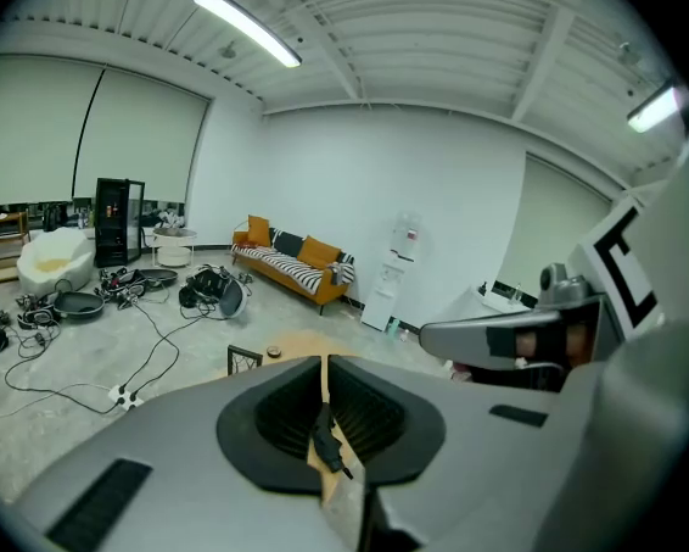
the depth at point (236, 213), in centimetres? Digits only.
287.1
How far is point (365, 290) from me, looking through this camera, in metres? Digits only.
2.364
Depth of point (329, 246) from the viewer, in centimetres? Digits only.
231.7
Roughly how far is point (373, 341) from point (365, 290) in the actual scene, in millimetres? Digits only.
736
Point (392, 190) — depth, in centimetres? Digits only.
203.1
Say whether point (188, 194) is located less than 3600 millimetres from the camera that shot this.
yes
